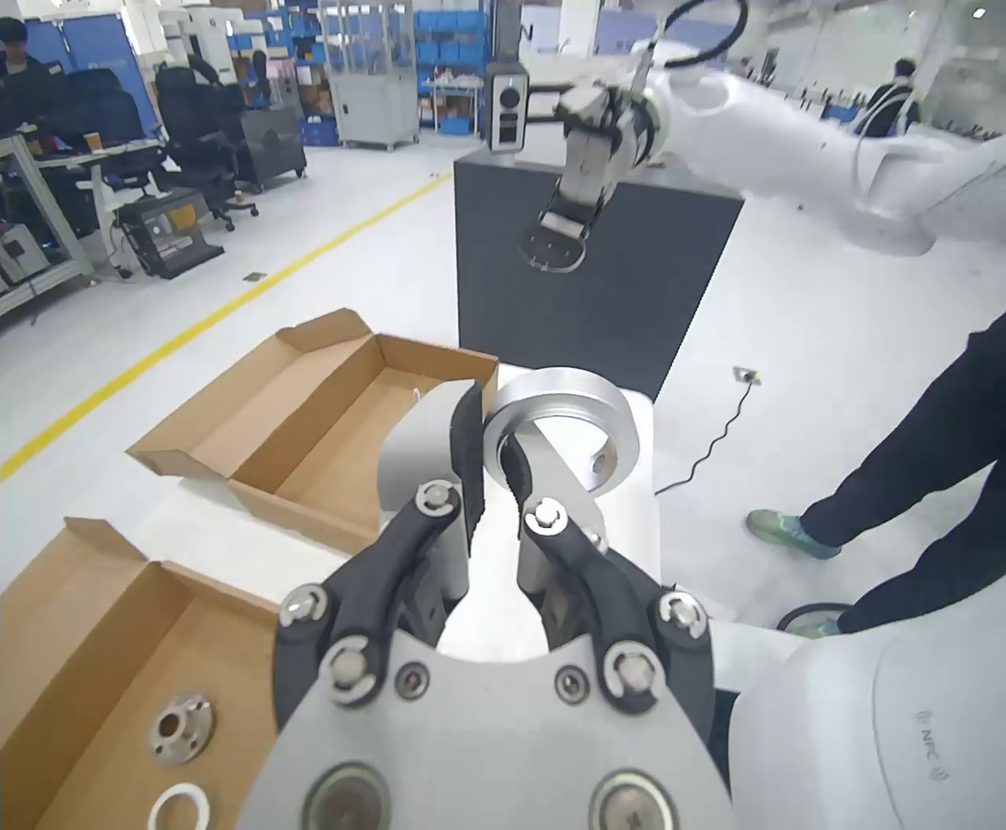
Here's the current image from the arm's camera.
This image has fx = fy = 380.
Input: In the real world, how wide is the metal flange at (181, 728), in metres?
Output: 0.058 metres
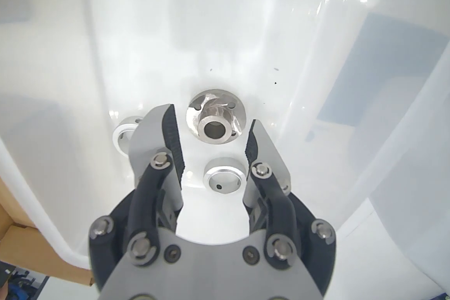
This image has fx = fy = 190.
Input: In the real world, how wide is the hub at (218, 111), in metres?
Output: 0.054 metres
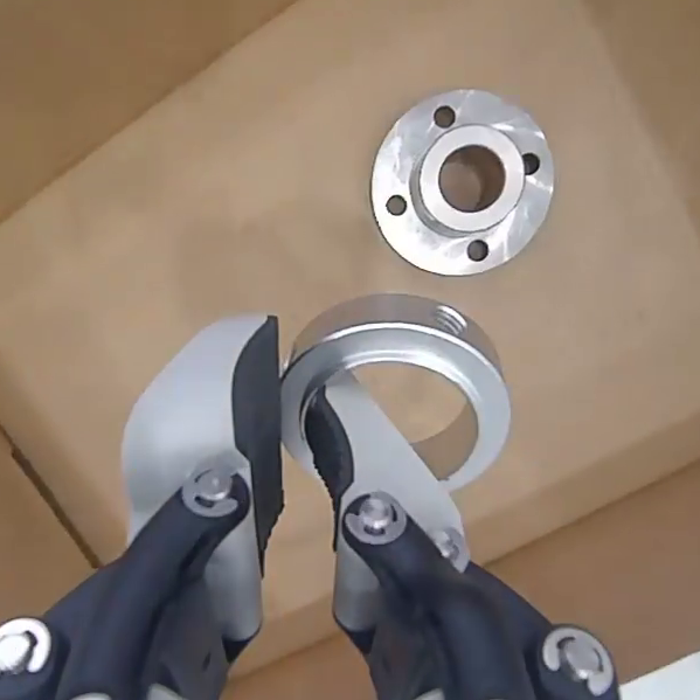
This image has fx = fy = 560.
Input: In the real world, how wide is the round metal flange at (411, 161), in metres?
Output: 0.056 metres
